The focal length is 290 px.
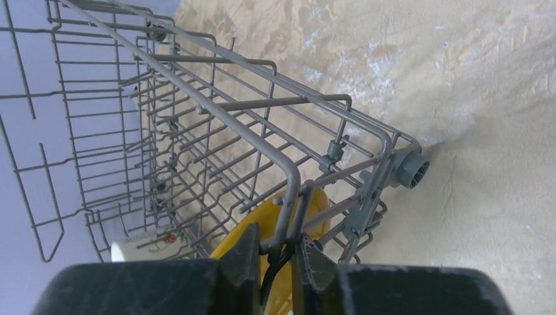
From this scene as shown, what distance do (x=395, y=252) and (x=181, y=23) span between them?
46.0 cm

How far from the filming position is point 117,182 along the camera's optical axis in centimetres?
59.4

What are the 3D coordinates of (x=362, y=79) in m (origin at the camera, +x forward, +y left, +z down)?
(0.249, -0.070, -0.072)

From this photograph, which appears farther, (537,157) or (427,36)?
(427,36)

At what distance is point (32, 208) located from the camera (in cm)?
53.8

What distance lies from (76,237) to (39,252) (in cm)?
6.0

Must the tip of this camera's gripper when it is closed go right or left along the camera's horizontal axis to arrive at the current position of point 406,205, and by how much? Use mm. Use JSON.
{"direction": "right", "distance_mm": 107}

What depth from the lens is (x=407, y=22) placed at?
0.214 metres

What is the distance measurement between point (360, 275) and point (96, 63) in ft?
1.817

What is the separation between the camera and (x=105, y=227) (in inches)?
23.47

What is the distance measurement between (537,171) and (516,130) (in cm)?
2.8

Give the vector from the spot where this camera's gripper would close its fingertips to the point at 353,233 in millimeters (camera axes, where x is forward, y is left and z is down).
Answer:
(31, -46, 9)

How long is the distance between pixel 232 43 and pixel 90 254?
1.690ft

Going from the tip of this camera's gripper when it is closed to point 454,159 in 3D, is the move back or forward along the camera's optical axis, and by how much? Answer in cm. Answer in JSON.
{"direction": "forward", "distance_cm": 6.2}

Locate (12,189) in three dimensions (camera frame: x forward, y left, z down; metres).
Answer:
(0.529, 0.508, 0.054)

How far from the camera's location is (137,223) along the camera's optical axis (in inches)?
24.82

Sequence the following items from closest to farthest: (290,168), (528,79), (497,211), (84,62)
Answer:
1. (290,168)
2. (528,79)
3. (497,211)
4. (84,62)

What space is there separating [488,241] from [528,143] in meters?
0.073

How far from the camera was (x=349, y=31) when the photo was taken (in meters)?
0.251

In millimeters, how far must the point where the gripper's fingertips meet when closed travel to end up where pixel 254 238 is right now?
35

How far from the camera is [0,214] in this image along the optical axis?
51.0 centimetres

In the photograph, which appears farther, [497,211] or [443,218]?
[443,218]

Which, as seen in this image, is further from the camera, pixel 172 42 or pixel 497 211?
pixel 172 42

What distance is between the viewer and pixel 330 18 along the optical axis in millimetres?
261

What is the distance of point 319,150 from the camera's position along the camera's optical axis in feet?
0.983

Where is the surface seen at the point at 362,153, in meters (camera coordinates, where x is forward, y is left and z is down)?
(0.265, -0.074, -0.007)

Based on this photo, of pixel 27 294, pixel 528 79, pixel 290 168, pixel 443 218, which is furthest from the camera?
pixel 27 294
